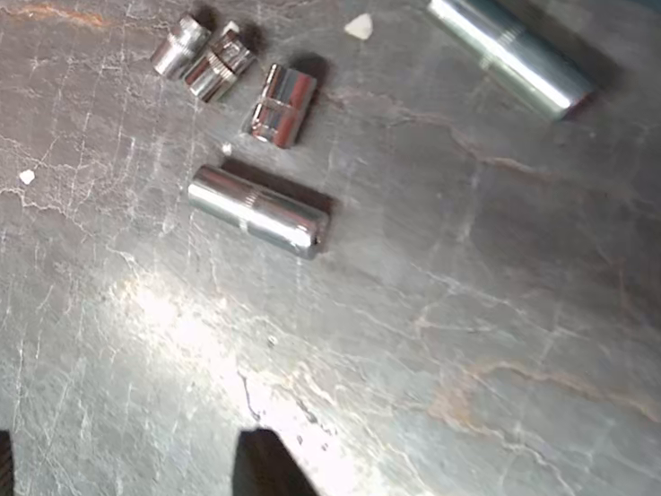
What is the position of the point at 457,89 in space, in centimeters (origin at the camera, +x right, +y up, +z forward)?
(3.9, 4.9, 21.6)

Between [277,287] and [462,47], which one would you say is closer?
[462,47]

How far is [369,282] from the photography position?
0.738ft

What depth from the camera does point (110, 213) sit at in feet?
0.814

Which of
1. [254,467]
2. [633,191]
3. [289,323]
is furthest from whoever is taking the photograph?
[289,323]

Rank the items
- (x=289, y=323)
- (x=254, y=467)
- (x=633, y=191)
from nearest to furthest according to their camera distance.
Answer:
(x=254, y=467)
(x=633, y=191)
(x=289, y=323)

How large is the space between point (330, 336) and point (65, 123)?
0.139 m

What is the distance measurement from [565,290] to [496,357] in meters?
0.027

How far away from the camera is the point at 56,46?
252mm

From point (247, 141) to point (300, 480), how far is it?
15.8 centimetres

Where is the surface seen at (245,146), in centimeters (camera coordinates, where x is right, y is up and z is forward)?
(-3.1, 3.5, 23.2)

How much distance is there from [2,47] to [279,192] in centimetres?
15.8

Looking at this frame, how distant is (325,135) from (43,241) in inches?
5.27

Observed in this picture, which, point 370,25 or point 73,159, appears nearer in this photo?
point 370,25

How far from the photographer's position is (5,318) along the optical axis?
263 mm

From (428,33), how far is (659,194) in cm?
7.3

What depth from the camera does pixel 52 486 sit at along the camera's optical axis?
0.259 m

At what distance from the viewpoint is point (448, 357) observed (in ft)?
0.724

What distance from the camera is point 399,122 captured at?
22.0 centimetres

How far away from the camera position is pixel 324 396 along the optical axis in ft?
0.757

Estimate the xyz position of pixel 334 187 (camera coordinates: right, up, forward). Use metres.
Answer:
(0.000, 0.020, 0.226)

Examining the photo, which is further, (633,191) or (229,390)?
(229,390)

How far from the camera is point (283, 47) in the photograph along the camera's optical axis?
227mm
